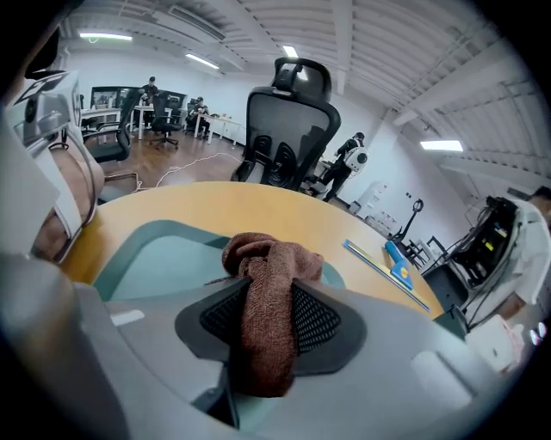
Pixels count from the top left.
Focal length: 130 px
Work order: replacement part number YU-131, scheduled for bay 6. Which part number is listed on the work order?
YU-131
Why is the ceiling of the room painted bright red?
The ceiling isn't red; it is white or pale grey.
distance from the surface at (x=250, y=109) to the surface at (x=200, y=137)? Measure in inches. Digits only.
162.4
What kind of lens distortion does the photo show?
Wide-angle, fisheye-style distortion
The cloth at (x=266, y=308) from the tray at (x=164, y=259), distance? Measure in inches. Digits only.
4.1
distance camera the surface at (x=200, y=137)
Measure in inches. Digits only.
136.9
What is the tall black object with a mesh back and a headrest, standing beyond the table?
It is an office chair.
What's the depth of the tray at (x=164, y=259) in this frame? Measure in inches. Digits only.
3.9
